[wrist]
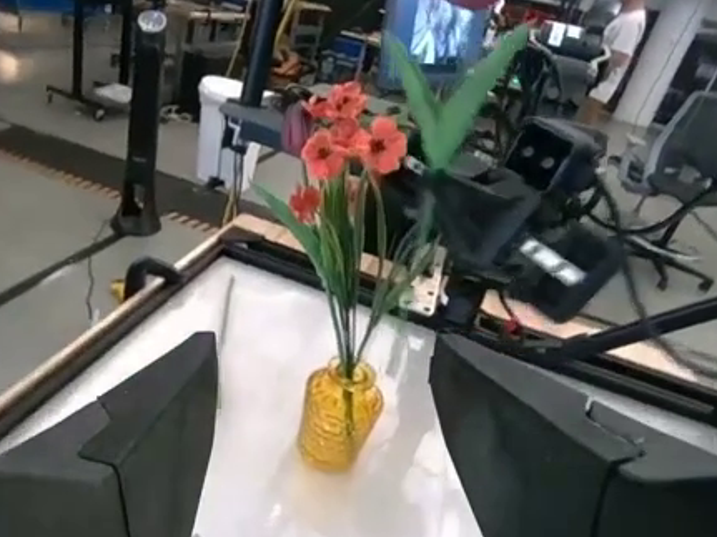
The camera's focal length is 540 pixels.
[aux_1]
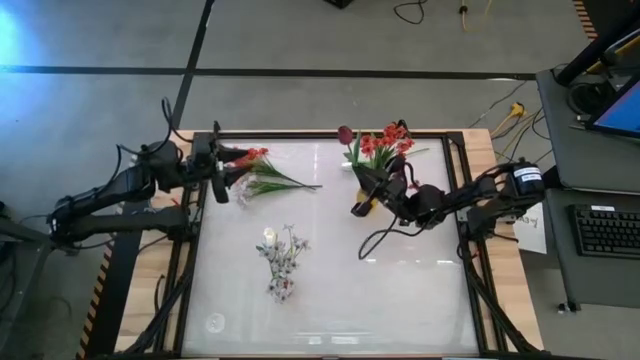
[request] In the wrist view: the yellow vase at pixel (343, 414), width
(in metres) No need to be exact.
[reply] About 0.07 m across.
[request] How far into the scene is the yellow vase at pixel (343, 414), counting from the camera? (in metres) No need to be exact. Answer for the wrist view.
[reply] The depth is 0.48 m.
